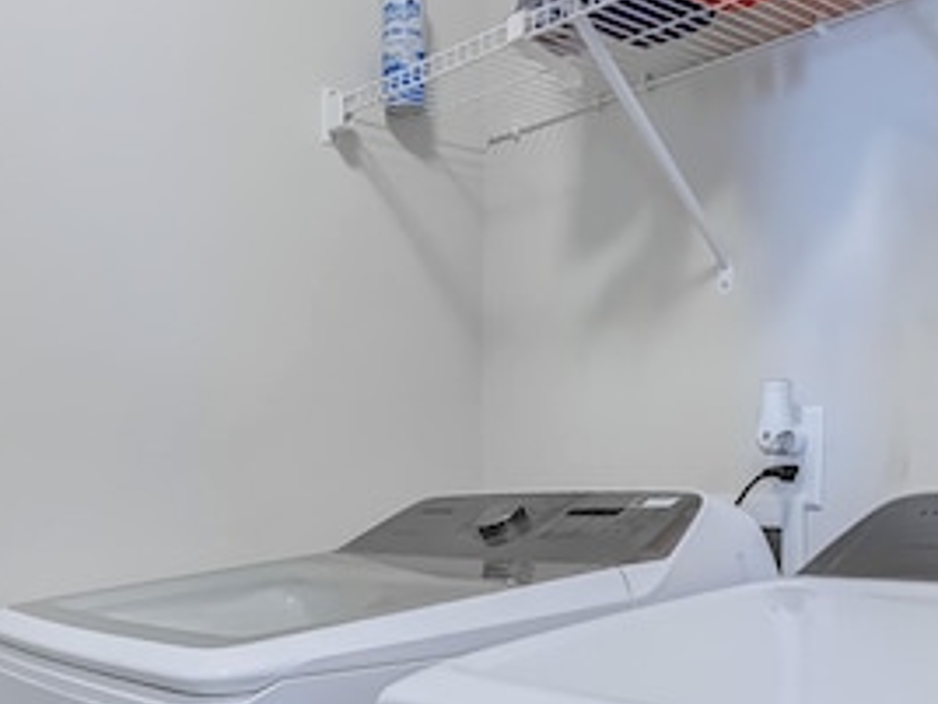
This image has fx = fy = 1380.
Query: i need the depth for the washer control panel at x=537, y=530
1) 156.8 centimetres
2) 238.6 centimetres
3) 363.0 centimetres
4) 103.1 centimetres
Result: 1) 156.8 centimetres
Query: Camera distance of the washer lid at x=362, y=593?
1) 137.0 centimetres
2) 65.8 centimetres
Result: 1) 137.0 centimetres
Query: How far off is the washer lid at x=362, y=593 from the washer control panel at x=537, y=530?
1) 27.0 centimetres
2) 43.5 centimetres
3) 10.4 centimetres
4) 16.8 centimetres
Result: 1) 27.0 centimetres
